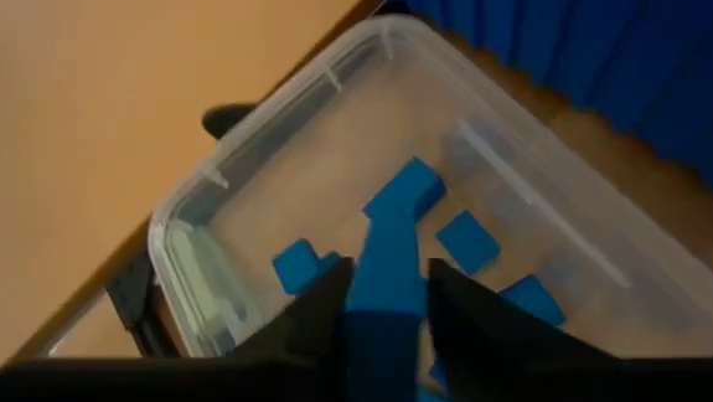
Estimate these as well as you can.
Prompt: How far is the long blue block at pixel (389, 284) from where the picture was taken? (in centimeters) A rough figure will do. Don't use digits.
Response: Eight centimetres

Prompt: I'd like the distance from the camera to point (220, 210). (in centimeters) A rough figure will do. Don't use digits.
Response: Forty centimetres

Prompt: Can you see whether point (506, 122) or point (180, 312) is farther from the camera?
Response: Point (180, 312)

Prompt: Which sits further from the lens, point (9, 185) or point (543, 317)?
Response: Point (9, 185)

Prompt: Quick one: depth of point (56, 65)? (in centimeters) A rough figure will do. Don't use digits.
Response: Fifty-eight centimetres

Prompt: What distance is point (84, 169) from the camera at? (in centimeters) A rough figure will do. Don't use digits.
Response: Forty-nine centimetres

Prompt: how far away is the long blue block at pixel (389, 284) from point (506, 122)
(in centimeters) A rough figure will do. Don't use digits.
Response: Twelve centimetres

